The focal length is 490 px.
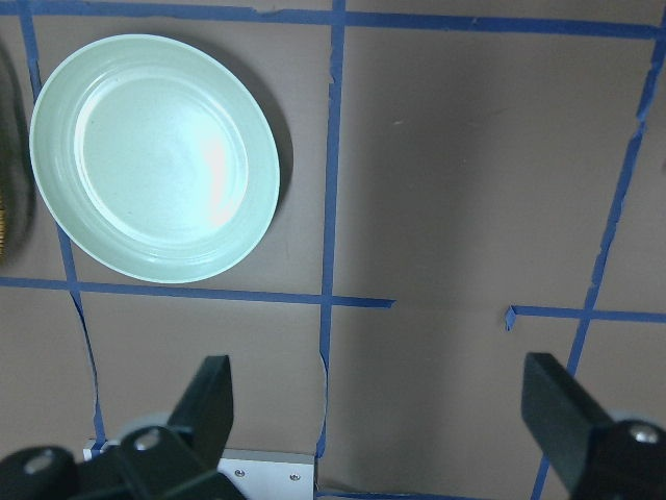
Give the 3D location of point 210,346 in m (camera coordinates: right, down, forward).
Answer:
(-0.126, 0.095, 0.471)

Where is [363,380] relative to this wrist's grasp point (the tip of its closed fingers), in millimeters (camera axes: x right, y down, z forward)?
(11, 92, 321)

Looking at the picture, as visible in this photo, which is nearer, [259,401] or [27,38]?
[27,38]

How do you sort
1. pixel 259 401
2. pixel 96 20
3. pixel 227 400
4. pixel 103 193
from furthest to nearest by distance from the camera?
1. pixel 259 401
2. pixel 103 193
3. pixel 96 20
4. pixel 227 400

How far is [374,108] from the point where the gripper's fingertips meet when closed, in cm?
26.5

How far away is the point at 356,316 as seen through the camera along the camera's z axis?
0.452 meters

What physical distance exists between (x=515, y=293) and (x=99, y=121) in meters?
0.378

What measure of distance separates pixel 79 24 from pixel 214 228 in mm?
183

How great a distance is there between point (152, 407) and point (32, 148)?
0.913ft

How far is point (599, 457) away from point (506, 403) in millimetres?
416

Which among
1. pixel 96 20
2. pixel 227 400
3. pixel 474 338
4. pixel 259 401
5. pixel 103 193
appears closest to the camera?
pixel 227 400

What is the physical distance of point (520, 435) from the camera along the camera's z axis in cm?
49.9

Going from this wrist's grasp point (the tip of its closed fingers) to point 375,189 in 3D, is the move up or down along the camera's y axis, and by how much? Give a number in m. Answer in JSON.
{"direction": "up", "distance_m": 0.088}

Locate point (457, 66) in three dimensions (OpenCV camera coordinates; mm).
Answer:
(87, -137, 365)

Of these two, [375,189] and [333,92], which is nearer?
[333,92]

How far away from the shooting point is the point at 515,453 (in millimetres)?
509

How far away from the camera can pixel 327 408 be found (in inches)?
19.51

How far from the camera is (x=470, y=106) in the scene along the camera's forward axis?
375 mm

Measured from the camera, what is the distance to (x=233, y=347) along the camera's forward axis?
1.544 feet

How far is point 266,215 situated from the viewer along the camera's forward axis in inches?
15.52

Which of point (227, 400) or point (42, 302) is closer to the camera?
point (227, 400)

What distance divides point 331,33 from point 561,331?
329mm

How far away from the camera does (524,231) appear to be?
41.3 centimetres

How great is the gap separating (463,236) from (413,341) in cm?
11.2

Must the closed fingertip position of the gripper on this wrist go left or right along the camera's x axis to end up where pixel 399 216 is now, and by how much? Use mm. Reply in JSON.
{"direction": "right", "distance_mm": 38}

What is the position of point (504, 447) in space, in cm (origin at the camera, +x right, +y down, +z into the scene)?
(17.0, 20.7, 50.6)

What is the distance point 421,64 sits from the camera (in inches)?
14.37
